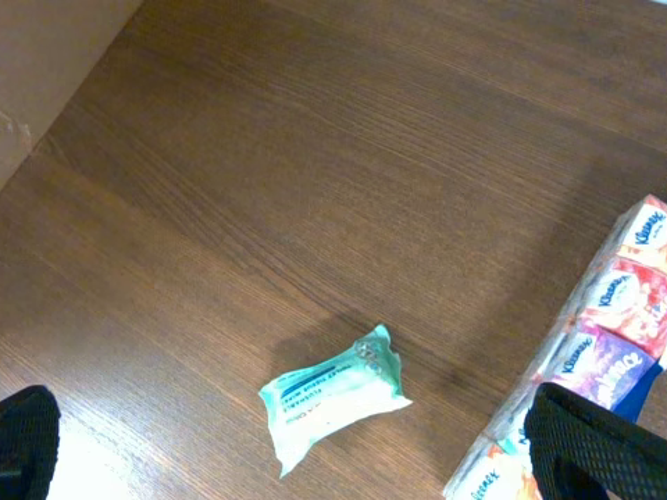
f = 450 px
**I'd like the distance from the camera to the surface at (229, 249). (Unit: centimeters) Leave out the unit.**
43.1

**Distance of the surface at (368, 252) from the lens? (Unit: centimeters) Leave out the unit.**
41.3

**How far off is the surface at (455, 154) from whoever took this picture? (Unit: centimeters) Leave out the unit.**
42.8

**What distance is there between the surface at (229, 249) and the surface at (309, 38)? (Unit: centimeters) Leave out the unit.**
24.9

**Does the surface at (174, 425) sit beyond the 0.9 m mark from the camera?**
Nope

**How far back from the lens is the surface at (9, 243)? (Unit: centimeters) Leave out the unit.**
46.8

